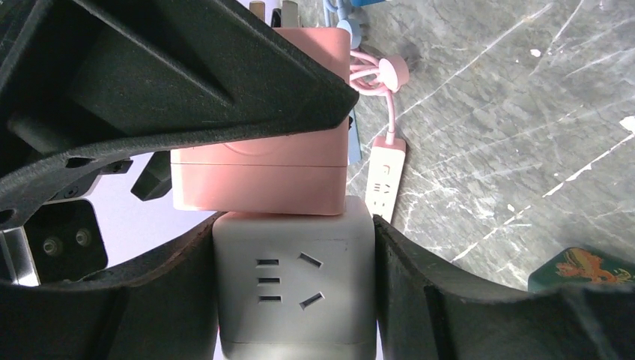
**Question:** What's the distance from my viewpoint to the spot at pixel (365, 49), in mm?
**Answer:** The depth is 441 millimeters.

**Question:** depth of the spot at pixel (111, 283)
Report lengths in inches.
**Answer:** It's 2.7 inches away.

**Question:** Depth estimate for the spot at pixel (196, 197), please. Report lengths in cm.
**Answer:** The spot at pixel (196, 197) sits about 10.8 centimeters away.

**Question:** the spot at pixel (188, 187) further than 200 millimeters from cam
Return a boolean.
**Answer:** false

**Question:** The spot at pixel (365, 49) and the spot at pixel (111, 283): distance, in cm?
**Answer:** Looks like 43.9 centimeters.

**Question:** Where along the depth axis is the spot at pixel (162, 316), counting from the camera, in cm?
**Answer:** Roughly 7.7 centimeters.

